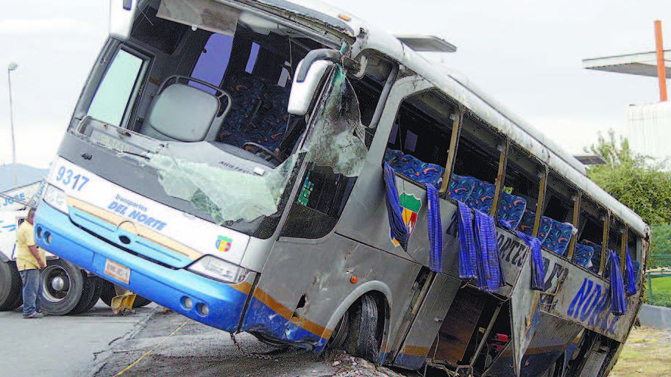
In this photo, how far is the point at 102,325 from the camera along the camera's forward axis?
1218cm

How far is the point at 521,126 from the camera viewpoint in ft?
32.6

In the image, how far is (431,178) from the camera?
26.7ft

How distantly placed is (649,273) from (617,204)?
9.28 m

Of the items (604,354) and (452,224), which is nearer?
(452,224)

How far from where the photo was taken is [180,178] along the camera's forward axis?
266 inches

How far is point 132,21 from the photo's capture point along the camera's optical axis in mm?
7342

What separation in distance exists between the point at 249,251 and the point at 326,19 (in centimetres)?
202

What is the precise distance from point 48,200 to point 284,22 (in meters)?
2.64

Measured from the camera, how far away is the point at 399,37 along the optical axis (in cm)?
1065

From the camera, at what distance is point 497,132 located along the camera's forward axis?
28.3 feet

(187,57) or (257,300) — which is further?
(187,57)

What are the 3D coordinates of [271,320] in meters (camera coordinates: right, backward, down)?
(-0.52, -6.70, 1.06)

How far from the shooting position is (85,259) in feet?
22.9

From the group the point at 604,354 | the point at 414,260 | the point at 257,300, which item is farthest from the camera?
the point at 604,354

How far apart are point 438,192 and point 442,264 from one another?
32.4 inches

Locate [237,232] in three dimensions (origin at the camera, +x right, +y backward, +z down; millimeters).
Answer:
(-767, -6484, 345)

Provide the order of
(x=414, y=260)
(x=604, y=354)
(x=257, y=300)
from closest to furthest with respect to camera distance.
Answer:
(x=257, y=300) < (x=414, y=260) < (x=604, y=354)

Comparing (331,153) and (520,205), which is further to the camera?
(520,205)

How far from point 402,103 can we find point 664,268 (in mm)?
13524

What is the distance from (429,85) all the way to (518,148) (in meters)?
1.77

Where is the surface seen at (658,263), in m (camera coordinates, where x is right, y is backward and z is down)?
(7.53, -19.38, 1.75)

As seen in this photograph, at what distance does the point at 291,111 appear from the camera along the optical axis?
6248 mm
